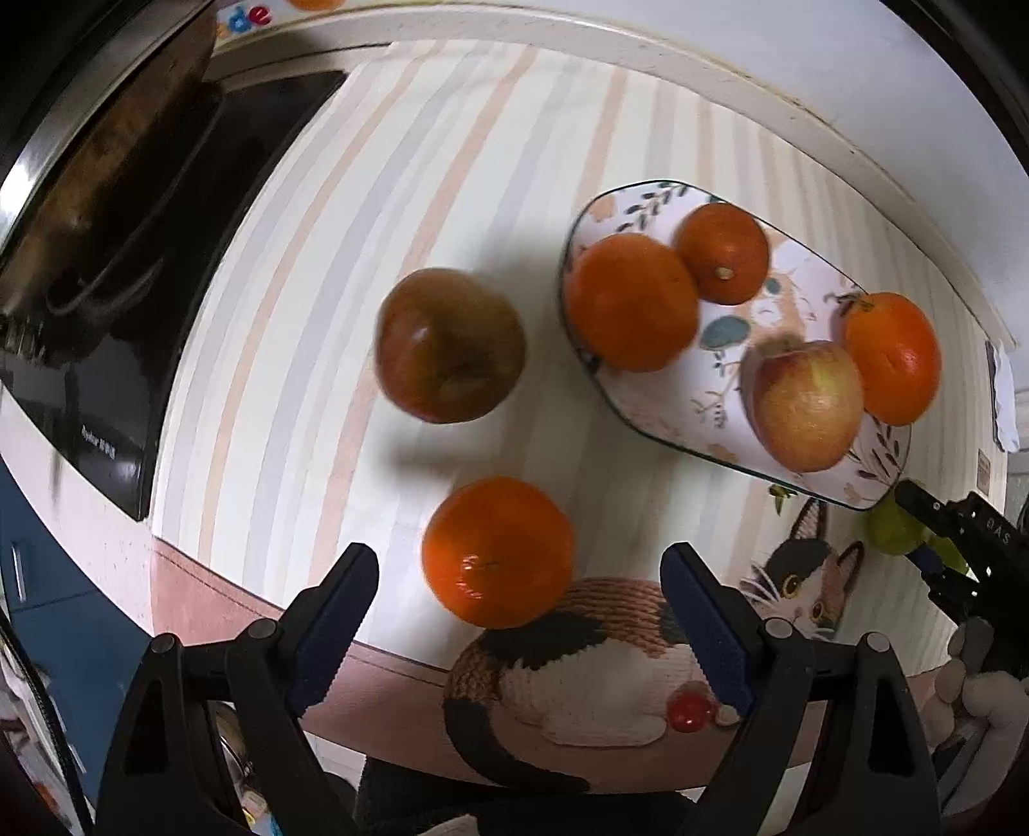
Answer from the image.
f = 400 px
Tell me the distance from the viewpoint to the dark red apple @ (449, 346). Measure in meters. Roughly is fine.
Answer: 0.14 meters
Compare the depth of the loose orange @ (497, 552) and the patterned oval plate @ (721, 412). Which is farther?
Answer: The patterned oval plate
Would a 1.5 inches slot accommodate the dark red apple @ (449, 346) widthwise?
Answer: No
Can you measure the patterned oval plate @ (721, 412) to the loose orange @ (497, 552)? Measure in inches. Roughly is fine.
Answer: 5 inches
